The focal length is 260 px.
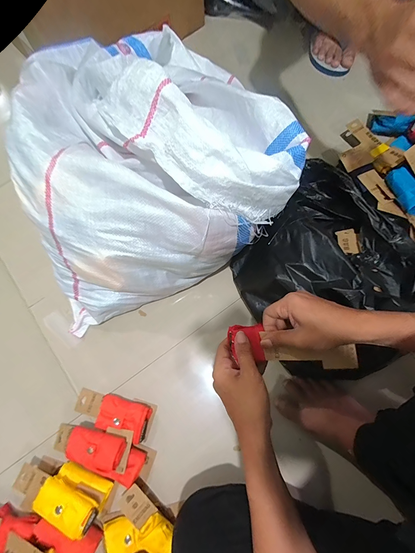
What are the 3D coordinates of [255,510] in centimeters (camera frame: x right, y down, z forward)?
(5.5, 27.4, 29.2)

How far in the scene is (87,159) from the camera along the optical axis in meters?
0.424

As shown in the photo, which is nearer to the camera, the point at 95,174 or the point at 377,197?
the point at 95,174

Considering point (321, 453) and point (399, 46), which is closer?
point (399, 46)

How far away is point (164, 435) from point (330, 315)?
396mm

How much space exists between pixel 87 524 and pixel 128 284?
405 mm

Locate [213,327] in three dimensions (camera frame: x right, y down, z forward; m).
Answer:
(0.014, 0.110, 0.554)

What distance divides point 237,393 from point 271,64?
2.856ft

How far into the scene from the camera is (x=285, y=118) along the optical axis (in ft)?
1.506

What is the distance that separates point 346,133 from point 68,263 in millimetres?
723

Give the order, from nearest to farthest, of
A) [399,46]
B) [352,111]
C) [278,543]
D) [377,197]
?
[278,543] → [399,46] → [377,197] → [352,111]

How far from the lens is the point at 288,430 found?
508 mm

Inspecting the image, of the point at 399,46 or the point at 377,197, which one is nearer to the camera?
the point at 399,46

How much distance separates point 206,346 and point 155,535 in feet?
1.040

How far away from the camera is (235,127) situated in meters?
0.543

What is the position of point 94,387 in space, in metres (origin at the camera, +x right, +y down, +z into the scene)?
(-0.235, 0.231, 0.533)

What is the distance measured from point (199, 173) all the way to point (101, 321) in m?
0.365

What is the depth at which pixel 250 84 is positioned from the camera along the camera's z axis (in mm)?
776

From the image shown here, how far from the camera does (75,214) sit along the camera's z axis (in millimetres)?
425

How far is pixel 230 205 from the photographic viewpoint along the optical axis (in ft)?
1.367

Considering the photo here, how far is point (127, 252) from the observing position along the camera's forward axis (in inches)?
17.33

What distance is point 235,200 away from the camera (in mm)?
411

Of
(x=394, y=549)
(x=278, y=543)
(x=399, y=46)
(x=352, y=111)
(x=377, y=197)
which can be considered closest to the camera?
(x=278, y=543)
